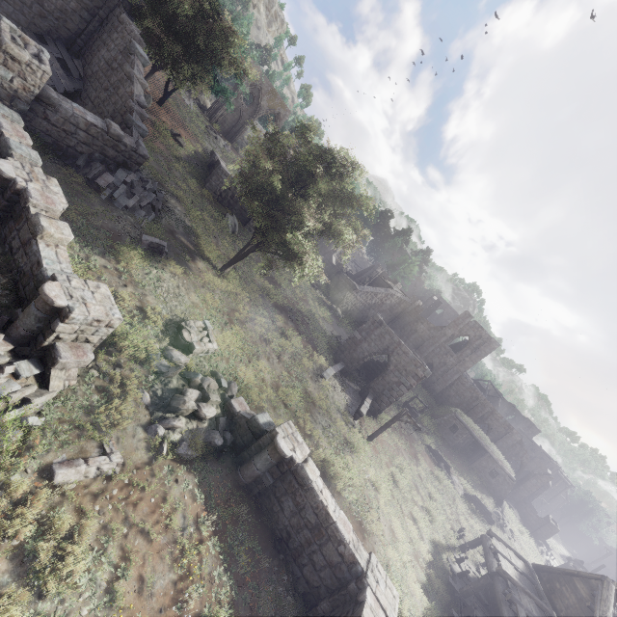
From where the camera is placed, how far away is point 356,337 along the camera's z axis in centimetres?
2477

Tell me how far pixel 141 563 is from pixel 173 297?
9.21m

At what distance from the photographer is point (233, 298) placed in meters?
18.2

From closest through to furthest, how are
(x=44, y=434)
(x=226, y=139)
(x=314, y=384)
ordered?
(x=44, y=434)
(x=314, y=384)
(x=226, y=139)

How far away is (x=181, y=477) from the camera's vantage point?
8.55 m

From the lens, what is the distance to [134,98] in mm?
15391

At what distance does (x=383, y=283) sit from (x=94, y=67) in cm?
4040

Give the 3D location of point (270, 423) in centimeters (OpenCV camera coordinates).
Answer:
(-136, 410, 1099)

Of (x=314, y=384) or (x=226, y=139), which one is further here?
(x=226, y=139)

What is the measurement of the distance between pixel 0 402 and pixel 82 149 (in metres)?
12.3

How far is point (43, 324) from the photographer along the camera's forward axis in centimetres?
708

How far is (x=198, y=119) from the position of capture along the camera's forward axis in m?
36.9

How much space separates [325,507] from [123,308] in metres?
9.26

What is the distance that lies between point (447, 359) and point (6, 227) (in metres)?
43.7

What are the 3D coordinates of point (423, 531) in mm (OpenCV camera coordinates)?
(6938, 13440, 18578)

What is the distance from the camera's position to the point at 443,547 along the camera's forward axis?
1895 cm

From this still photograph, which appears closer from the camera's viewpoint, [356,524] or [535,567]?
[356,524]

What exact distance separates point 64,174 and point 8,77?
3.24 metres

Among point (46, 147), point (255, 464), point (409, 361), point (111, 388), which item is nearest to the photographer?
point (111, 388)

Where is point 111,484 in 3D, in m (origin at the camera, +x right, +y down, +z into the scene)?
(-4.54, 4.05, 7.10)

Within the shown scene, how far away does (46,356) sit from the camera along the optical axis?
7250mm

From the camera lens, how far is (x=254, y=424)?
34.7 ft

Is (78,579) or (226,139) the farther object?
(226,139)
